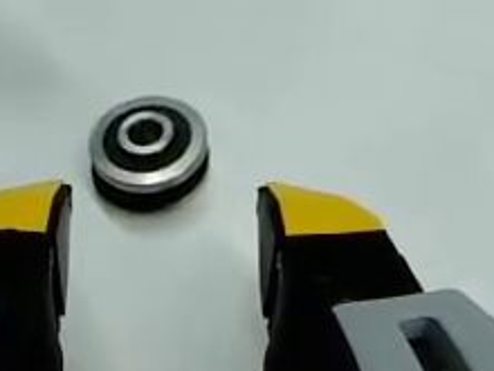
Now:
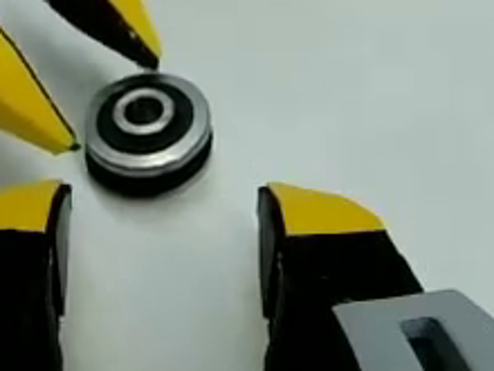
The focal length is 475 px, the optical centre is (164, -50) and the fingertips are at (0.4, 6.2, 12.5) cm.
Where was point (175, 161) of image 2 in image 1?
[175, 177]
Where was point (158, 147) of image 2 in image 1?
[159, 165]
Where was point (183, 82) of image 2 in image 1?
[181, 104]
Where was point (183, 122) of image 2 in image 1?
[181, 141]
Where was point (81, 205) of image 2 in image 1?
[83, 211]
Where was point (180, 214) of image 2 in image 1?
[180, 226]
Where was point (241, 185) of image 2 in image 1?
[237, 200]
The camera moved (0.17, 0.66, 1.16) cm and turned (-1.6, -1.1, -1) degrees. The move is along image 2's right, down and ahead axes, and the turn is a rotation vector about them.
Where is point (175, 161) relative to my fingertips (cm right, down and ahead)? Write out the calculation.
Match in image 1: (175, 177)
Lens distortion: too large to triangulate
Estimated depth ~ 13.0 cm
Right of the camera ~ 0.3 cm
Down from the camera ~ 6.2 cm
From the fingertips = (right, down, depth) - fingertips = (0.3, 6.2, 13.0) - (0.4, 6.2, 12.5) = (-0.1, 0.0, 0.5) cm
Between the fingers? yes
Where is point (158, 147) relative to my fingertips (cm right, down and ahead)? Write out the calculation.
Match in image 1: (159, 165)
Lens distortion: too large to triangulate
Estimated depth ~ 13.3 cm
Right of the camera ~ -0.2 cm
Down from the camera ~ 5.8 cm
From the fingertips = (right, down, depth) - fingertips = (-0.2, 5.8, 13.3) - (0.4, 6.2, 12.5) = (-0.6, -0.4, 0.8) cm
Between the fingers? maybe
